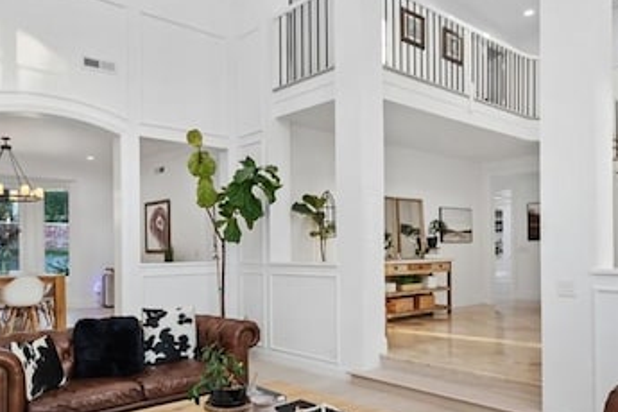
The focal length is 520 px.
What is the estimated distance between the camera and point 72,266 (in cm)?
955

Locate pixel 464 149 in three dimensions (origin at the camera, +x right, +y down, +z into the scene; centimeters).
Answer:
(253, -88, 873)

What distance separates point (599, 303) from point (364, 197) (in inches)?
85.0

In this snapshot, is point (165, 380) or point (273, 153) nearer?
point (165, 380)

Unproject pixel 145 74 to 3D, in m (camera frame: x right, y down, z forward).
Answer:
(-1.82, -1.44, 5.85)

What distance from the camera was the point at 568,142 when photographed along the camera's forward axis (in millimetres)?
3556

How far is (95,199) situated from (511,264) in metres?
8.18

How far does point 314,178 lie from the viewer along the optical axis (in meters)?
6.95

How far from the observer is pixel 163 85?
19.6 feet

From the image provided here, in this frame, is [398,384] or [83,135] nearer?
[398,384]

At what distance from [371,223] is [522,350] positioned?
2.08 meters

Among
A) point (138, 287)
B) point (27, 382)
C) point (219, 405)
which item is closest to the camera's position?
point (219, 405)

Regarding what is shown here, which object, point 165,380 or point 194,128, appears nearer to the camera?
point 165,380

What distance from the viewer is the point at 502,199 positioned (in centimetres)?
1059

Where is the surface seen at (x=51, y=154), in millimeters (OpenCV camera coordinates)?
(-4429, -849, 8818)

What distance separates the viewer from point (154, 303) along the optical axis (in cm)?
570

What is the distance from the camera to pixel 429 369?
4.53 m

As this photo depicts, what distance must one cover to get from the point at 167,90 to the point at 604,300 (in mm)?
4791

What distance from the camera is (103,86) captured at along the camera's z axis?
18.0 ft

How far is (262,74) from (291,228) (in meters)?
1.81

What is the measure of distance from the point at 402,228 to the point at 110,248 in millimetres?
5747

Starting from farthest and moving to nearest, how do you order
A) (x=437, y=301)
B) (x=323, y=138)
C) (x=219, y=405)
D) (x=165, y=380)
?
(x=437, y=301) → (x=323, y=138) → (x=165, y=380) → (x=219, y=405)

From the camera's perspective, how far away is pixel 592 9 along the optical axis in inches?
140
